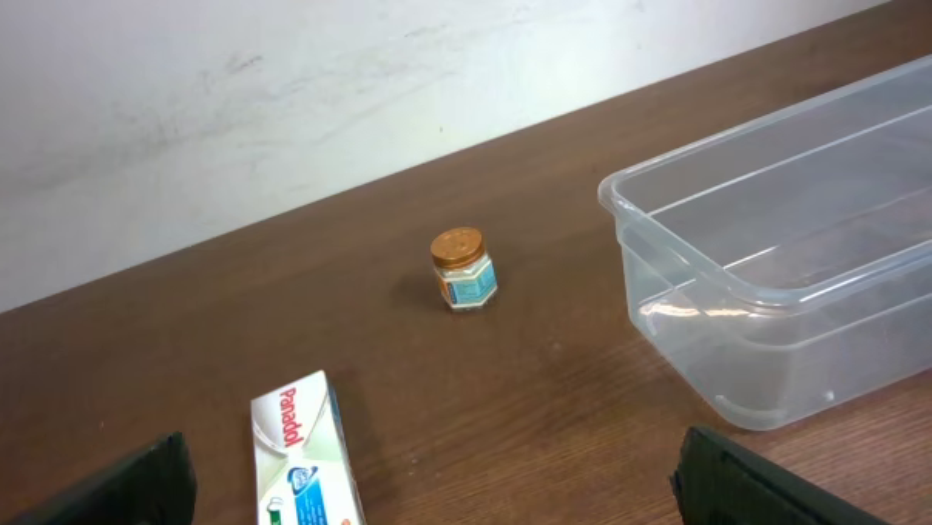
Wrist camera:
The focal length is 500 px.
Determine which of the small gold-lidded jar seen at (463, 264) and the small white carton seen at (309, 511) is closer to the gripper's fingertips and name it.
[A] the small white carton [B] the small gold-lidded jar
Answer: A
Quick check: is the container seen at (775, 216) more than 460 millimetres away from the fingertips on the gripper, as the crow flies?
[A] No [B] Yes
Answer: A
